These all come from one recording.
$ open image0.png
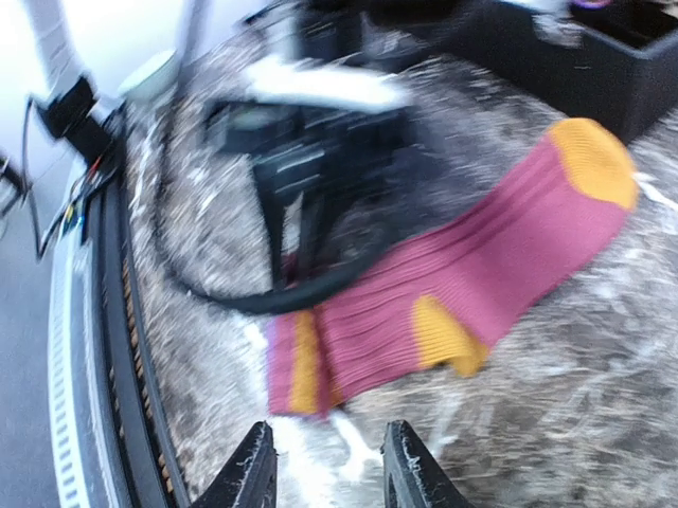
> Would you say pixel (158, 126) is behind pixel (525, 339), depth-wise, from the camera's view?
Yep.
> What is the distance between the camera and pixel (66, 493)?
It's about 17.4 cm away.
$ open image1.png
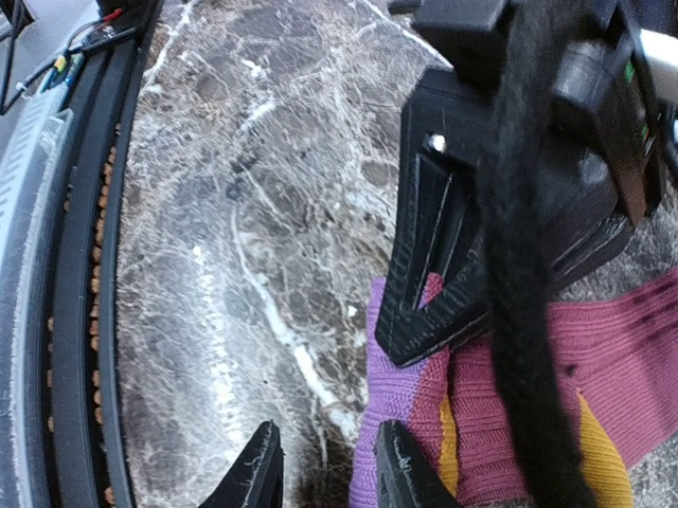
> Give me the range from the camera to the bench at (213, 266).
Maybe 14.6 cm.
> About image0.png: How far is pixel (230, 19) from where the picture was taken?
57.8 cm, roughly.
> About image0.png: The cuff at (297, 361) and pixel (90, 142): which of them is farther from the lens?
Looks like pixel (90, 142).
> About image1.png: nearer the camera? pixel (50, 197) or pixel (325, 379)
Pixel (325, 379).
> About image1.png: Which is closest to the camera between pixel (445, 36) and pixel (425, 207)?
Pixel (445, 36) is closest.
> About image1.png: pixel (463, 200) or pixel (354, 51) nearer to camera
That would be pixel (463, 200).
